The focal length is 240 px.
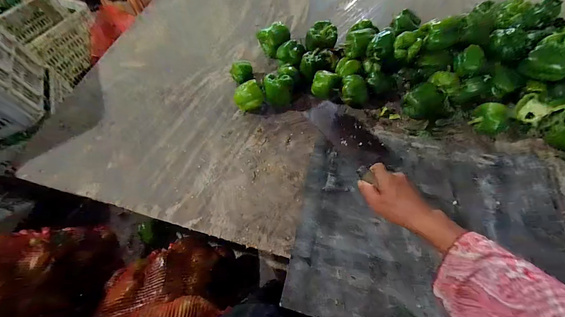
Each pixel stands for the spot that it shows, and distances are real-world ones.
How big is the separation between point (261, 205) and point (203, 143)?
8.37 inches

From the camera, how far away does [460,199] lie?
1.452 ft

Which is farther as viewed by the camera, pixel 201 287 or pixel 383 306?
pixel 201 287

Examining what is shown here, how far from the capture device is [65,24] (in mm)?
1079

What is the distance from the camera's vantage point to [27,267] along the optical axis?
540 mm

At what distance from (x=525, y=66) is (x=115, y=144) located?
0.97 metres

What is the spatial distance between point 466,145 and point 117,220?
3.422ft

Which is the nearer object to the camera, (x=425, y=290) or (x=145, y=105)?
(x=425, y=290)

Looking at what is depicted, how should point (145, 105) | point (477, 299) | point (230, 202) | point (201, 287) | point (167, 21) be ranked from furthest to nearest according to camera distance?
point (167, 21) > point (145, 105) > point (201, 287) > point (230, 202) > point (477, 299)

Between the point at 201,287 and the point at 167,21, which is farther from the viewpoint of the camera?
the point at 167,21

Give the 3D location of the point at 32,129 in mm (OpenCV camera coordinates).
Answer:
(-727, -83, 700)

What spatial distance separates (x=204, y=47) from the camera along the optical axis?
29.93 inches

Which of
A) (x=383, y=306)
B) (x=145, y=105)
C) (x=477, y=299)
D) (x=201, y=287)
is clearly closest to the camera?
(x=477, y=299)

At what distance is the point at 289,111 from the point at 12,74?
0.80 meters

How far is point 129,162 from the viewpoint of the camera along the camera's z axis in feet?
1.85

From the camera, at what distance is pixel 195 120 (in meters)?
0.60

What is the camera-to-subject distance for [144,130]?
61.4 centimetres

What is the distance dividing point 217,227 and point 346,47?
0.52 meters

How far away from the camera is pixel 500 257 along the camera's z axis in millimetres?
274

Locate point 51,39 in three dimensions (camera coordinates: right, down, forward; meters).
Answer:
(-1.015, -0.524, 1.059)

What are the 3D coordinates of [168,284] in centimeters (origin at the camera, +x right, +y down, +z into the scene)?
(-25.5, 28.1, 53.8)

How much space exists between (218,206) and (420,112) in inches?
18.81

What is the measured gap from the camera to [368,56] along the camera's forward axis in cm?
57.0
